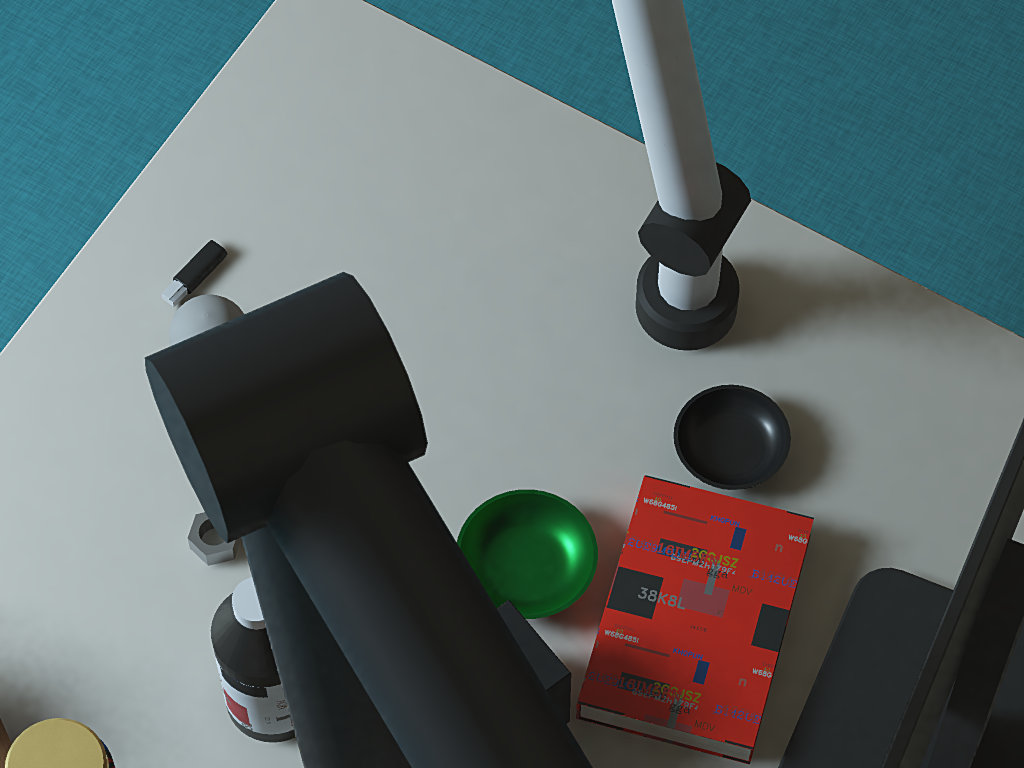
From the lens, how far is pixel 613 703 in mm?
2049

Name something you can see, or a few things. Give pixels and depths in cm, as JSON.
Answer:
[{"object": "plug", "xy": [194, 272], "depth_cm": 222.0}, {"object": "bowl", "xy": [732, 437], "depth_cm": 216.6}]

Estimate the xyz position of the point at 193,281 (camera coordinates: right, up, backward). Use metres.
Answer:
(-0.226, 0.073, -2.218)

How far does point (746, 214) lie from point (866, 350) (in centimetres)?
13.8

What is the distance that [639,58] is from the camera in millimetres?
1936

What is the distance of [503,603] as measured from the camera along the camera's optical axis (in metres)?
2.103

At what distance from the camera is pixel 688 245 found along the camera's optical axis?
2.078 meters

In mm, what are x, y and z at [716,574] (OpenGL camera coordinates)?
(137, -128, -2092)

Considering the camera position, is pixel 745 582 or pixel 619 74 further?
pixel 619 74

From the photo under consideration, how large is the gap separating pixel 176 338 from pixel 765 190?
1.071 m

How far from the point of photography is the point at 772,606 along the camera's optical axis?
2.081 meters

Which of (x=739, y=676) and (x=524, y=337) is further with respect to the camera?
(x=524, y=337)

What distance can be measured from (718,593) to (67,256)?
1.170 meters

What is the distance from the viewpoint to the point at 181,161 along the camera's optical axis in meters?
2.277

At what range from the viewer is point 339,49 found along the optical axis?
232.2 cm

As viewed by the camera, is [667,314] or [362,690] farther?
[667,314]

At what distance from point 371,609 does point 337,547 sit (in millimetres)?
31

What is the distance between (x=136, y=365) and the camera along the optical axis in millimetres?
2199
